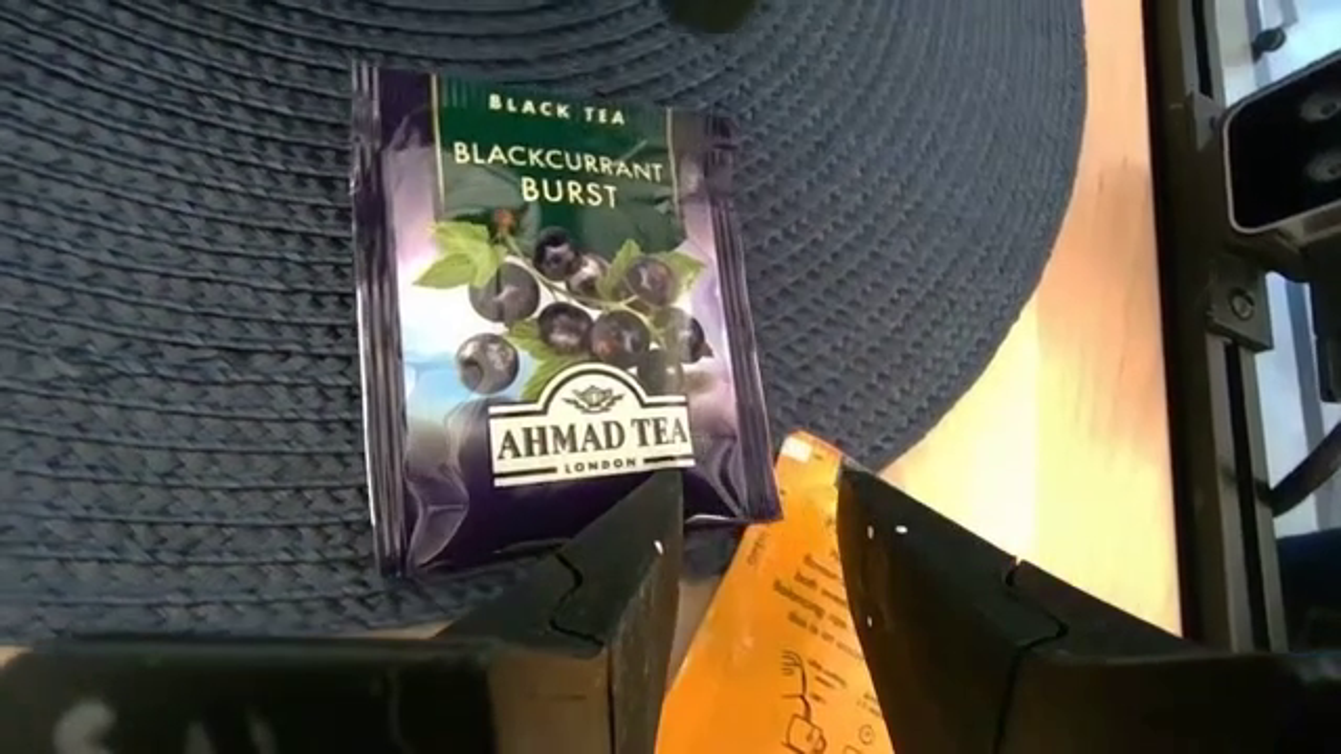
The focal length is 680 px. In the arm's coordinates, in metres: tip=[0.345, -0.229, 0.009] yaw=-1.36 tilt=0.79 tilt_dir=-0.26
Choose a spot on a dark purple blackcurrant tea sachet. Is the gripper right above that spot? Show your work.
Dark purple blackcurrant tea sachet: at (550, 338)
Going straight down, the gripper lands at: (731, 505)
Gap right in the picture ≈ -0.031 m
Gap up in the picture ≈ 0.025 m
Picture right, in the arm's axes = (cos(yaw), sin(yaw)) = (cos(-1.36), sin(-1.36)) = (0.209, -0.978)
Picture up, in the arm's axes = (-sin(yaw), cos(yaw)) = (0.978, 0.209)
Move = gap right × picture right + gap up × picture up = -0.031 × (0.209, -0.978) + 0.025 × (0.978, 0.209) = (0.018, 0.036) m
New position = tip + move = (0.345, -0.229) + (0.018, 0.036) = (0.363, -0.193) m
Length of the move = √(0.018² + 0.036²) = 0.040 m
Lined up (within 0.02 m)? 0.040 ≥ 0.02, so no
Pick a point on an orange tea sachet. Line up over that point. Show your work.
Orange tea sachet: at (774, 616)
Going straight down, the gripper lands at: (731, 505)
Gap right in the picture ≈ 0.010 m
Gap up in the picture ≈ -0.017 m
Picture right, in the arm's axes = (cos(yaw), sin(yaw)) = (cos(-1.36), sin(-1.36)) = (0.209, -0.978)
Picture up, in the arm's axes = (-sin(yaw), cos(yaw)) = (0.978, 0.209)
Move = gap right × picture right + gap up × picture up = 0.010 × (0.209, -0.978) + (-0.017) × (0.978, 0.209) = (-0.015, -0.013) m
New position = tip + move = (0.345, -0.229) + (-0.015, -0.013) = (0.330, -0.242) m
Length of the move = √((-0.015)² + (-0.013)²) = 0.01985 m
Lined up before the move (within 0.02 m)? 0.01985 < 0.02, so yes
